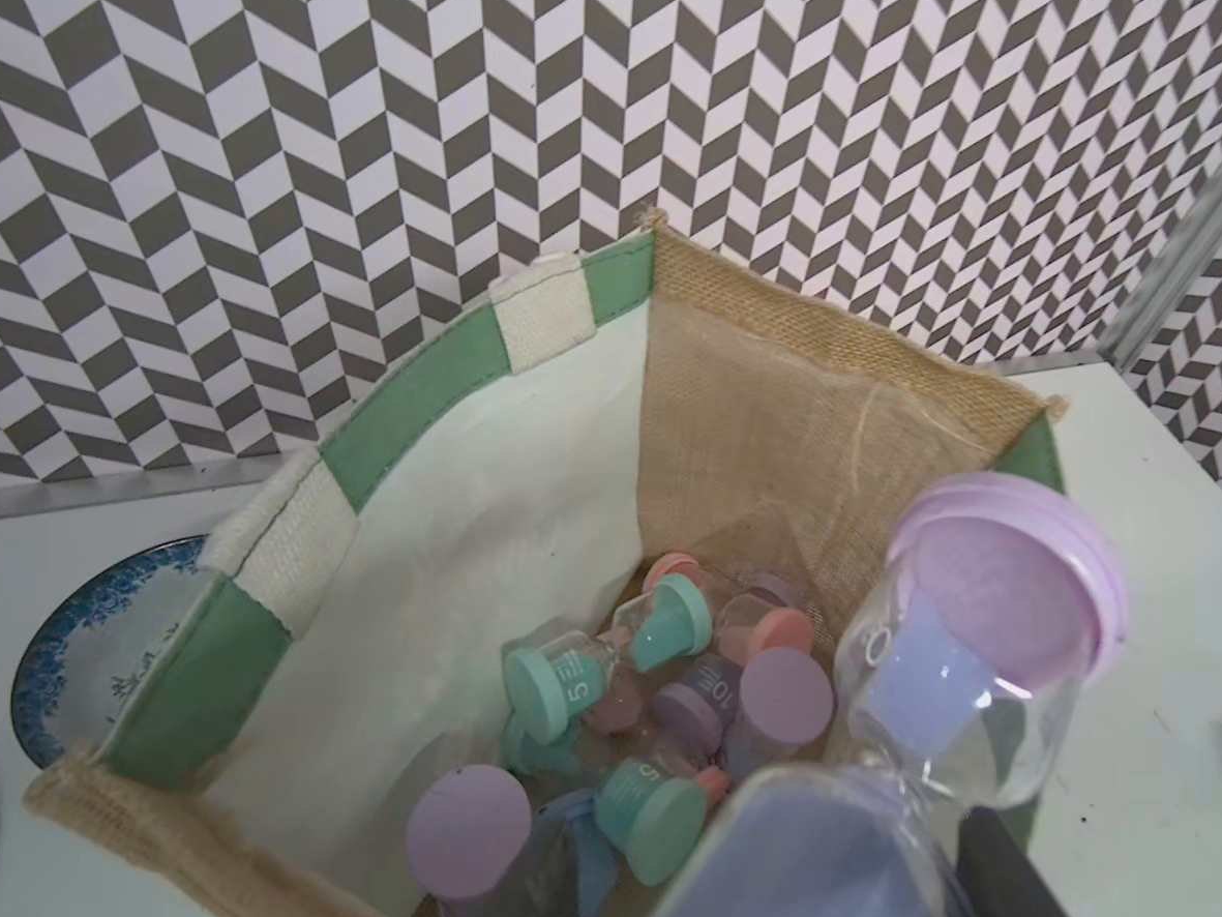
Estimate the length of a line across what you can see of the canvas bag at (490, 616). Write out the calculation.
True size ≈ 25.5 cm
Endpoints: (165, 876), (862, 319)
Size in pixels = √((862 − 165)² + (876 − 319)²) = 892 px
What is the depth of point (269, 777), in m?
0.200
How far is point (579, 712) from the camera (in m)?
0.353
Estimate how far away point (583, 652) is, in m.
0.351
